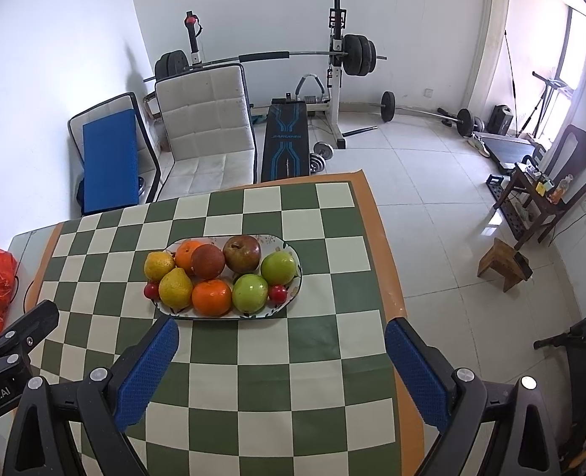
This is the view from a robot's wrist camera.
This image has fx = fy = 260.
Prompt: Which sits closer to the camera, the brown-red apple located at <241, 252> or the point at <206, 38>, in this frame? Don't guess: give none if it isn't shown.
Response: brown-red apple located at <241, 252>

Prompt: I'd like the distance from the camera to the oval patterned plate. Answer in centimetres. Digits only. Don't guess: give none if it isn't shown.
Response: 45.3

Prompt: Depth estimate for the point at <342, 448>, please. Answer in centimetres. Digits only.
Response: 27.7

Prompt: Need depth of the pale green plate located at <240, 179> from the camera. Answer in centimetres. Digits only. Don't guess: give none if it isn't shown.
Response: none

